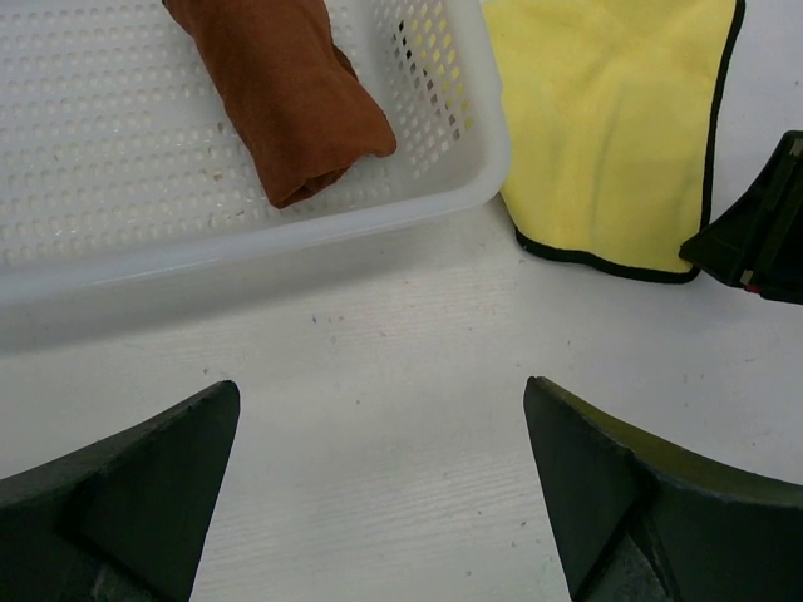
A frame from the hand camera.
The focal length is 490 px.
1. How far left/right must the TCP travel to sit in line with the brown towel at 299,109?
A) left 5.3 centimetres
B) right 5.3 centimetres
A
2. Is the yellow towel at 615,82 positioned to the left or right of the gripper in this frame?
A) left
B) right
B
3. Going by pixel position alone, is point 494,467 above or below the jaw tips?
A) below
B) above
A
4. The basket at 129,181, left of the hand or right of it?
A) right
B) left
B
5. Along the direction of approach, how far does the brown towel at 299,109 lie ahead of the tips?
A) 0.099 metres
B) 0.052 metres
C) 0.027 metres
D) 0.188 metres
D
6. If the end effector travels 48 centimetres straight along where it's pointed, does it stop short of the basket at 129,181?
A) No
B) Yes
A
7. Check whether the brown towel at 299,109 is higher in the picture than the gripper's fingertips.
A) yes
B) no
A
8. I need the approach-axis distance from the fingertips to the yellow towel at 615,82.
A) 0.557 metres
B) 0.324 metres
B
